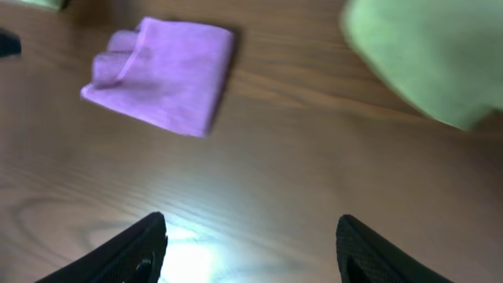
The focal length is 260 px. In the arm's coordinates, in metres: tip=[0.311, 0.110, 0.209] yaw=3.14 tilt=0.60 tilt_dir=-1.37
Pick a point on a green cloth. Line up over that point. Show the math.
Green cloth: pixel (427, 42)
Going straight down, the gripper lands at: (274, 198)
Offset right in the image ≈ 0.171 m
Offset up in the image ≈ 0.172 m
Image right, in the arm's axes = (cos(yaw), sin(yaw)) = (cos(3.14), sin(3.14)) = (-1.000, 0.002)
Image up, in the arm's axes = (-sin(yaw), cos(yaw)) = (-0.002, -1.000)
Move = offset right · image right + offset up · image up = 0.171 · (-1.000, 0.002) + 0.172 · (-0.002, -1.000) = (-0.171, -0.172) m
Goal = tip + move = (0.311, 0.110) + (-0.171, -0.172) = (0.140, -0.062) m
Length of the move = √((-0.171)² + (-0.172)²) = 0.243 m
Already lined up (within 0.02 m)? 0.243 ≥ 0.02, so no
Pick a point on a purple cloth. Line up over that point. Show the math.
Purple cloth: pixel (159, 71)
Going straight down, the gripper lands at: (274, 198)
Offset right in the image ≈ -0.136 m
Offset up in the image ≈ 0.152 m
Image right, in the arm's axes = (cos(yaw), sin(yaw)) = (cos(3.14), sin(3.14)) = (-1.000, 0.002)
Image up, in the arm's axes = (-sin(yaw), cos(yaw)) = (-0.002, -1.000)
Move = offset right · image right + offset up · image up = -0.136 · (-1.000, 0.002) + 0.152 · (-0.002, -1.000) = (0.136, -0.152) m
Goal = tip + move = (0.311, 0.110) + (0.136, -0.152) = (0.447, -0.042) m
Length of the move = √(0.136² + (-0.152)²) = 0.204 m
Already lined up (within 0.02 m)? 0.204 ≥ 0.02, so no
